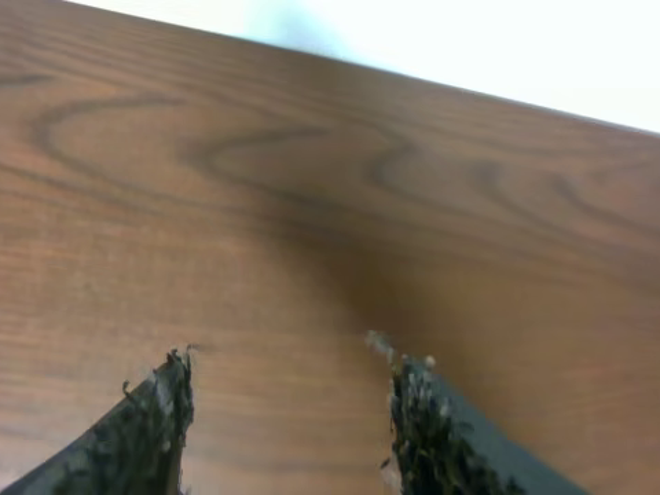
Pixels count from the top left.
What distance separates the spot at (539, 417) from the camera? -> Looking through the camera, the spot at (539, 417) is about 349 mm away.
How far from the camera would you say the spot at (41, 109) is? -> In camera coordinates, the spot at (41, 109) has a depth of 285 mm.
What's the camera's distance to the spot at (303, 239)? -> In camera coordinates, the spot at (303, 239) has a depth of 323 mm.
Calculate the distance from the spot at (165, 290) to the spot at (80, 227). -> In the real scene, the spot at (165, 290) and the spot at (80, 227) are separated by 69 mm, point to point.
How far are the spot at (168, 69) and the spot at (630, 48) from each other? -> The spot at (168, 69) and the spot at (630, 48) are 343 mm apart.
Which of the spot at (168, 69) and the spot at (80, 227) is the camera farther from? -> From the camera's viewpoint, the farther of the spot at (168, 69) and the spot at (80, 227) is the spot at (168, 69).
